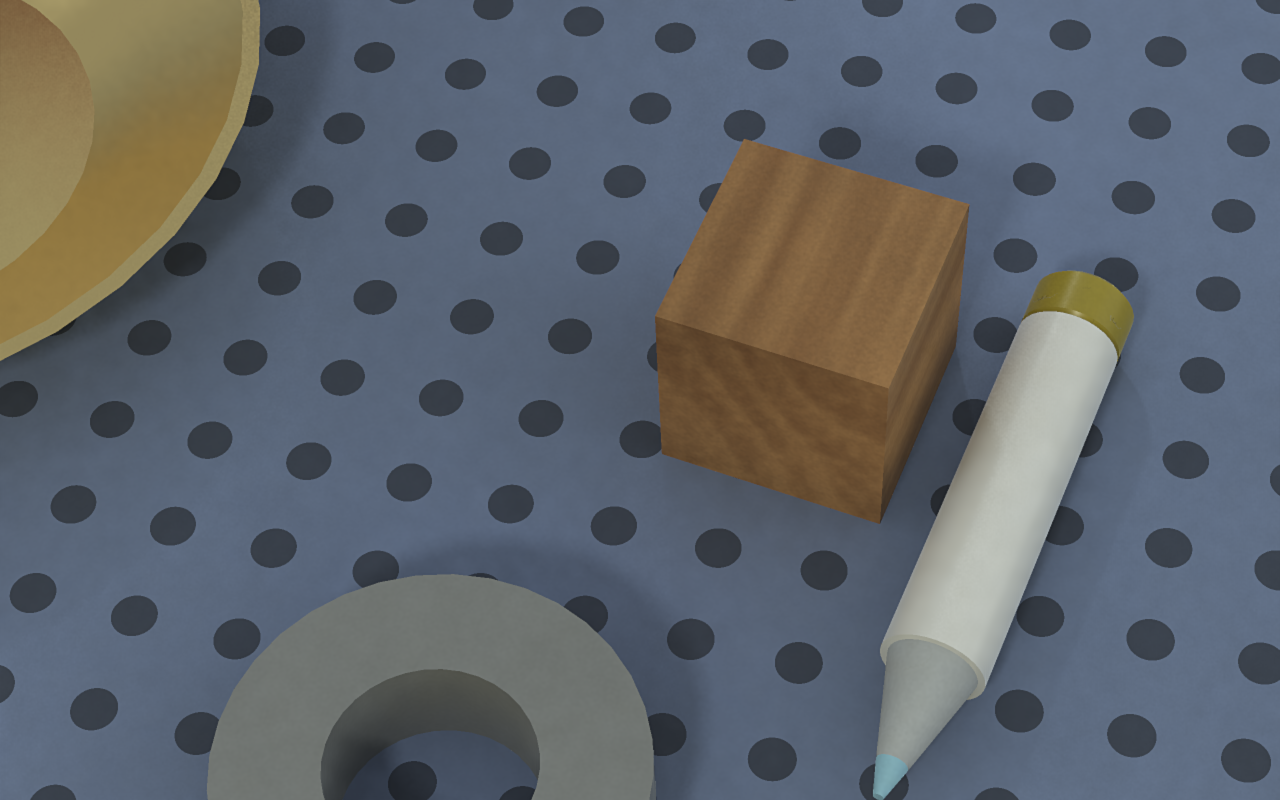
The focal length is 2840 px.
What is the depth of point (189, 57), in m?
0.498
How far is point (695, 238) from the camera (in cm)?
44.3
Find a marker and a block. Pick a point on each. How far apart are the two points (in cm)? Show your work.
Marker: at (997, 513), depth ≈ 43.7 cm
Block: at (810, 329), depth ≈ 43.2 cm
Gap in the image plane ≈ 4.0 cm
Depth gap = 43.7 − 43.2 = 0.5 cm
Total distance = √(gap in the image plane² + depth gap²) = √(4.0² + 0.5²) = 4.0 cm
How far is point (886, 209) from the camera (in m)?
0.445
